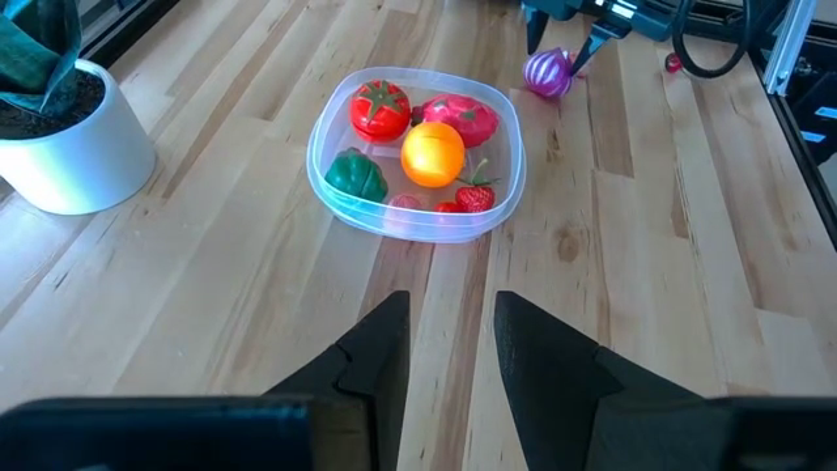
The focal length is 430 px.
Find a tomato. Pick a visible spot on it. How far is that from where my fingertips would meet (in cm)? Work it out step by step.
Where the fingertips would meet: pixel (461, 313), depth ~ 11.0 cm
Tomato: pixel (379, 106), depth ~ 35.2 cm
Ahead = object depth - fingertip depth = 35.2 - 11.0 = 24.2 cm
Right of the fingertips ~ -4.5 cm
Down from the fingertips ~ -12.9 cm
Total distance = sqrt(ahead**2 + right**2 + down**2) = sqrt(24.2**2 + (-4.5)**2 + (-12.9)**2) = 27.8 cm
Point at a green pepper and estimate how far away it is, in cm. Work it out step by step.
Position in the image: (356, 177)
Opposite edges: (333, 161), (386, 190)
Size in the image = sqrt((386 - 333)**2 + (190 - 161)**2) = 60 px
Actual size ~ 4.6 cm
Depth = focal length * actual size / size in the image = 430 * 4.6 / 60 = 33.0 cm
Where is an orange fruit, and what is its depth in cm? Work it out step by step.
Position in the image: (434, 145)
Opposite edges: (433, 122), (433, 187)
Size in the image = 187 - 122 = 65 px
Actual size ~ 5.2 cm
Depth = focal length * actual size / size in the image = 430 * 5.2 / 65 = 34.4 cm
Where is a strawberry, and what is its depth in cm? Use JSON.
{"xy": [475, 196], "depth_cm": 32.5}
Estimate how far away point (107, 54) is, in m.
0.405
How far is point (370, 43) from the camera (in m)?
0.480
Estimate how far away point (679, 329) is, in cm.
31.2
